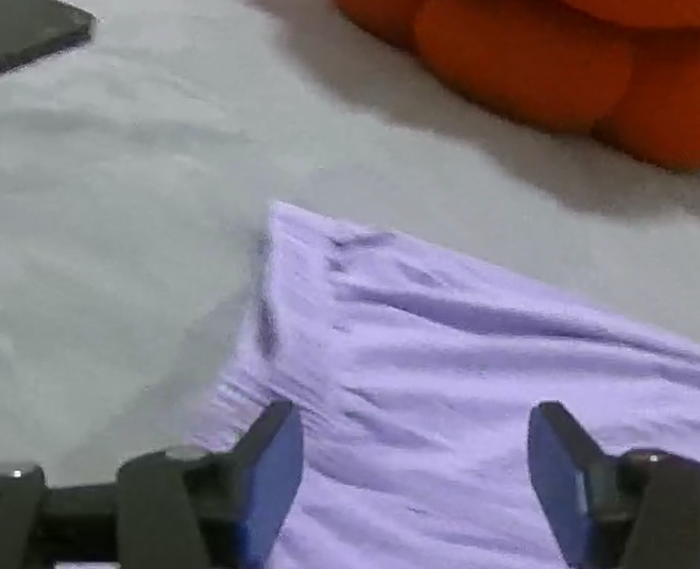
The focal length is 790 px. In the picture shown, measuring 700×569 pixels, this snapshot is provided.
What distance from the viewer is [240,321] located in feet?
0.814

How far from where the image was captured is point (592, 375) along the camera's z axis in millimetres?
283

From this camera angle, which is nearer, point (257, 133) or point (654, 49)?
point (257, 133)

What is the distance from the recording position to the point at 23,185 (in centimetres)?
26.7

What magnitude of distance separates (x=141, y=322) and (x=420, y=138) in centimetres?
21.8

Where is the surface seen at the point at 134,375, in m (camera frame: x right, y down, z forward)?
(-0.060, 0.026, 0.214)

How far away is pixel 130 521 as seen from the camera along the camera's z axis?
0.086 m

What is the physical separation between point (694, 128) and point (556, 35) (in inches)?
4.66

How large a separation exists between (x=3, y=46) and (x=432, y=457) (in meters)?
0.265

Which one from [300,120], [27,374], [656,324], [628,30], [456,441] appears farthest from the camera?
[628,30]

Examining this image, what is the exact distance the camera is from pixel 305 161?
1.142 feet

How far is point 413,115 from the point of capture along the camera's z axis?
1.409 ft

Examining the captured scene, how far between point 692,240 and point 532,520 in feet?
0.863

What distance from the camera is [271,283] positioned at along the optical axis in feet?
0.856

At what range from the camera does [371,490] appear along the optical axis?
0.206m

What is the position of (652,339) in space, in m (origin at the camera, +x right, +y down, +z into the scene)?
(0.121, 0.023, 0.303)

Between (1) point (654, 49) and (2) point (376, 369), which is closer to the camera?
(2) point (376, 369)

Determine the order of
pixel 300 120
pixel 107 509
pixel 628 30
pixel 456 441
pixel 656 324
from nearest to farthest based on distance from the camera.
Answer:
1. pixel 107 509
2. pixel 456 441
3. pixel 656 324
4. pixel 300 120
5. pixel 628 30

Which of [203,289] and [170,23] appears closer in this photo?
[203,289]

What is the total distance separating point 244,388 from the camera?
0.732 feet

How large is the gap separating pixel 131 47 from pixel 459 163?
0.594ft

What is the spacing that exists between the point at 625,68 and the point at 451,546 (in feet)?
1.203

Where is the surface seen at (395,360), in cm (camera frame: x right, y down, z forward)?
(1.5, 2.5, 25.8)
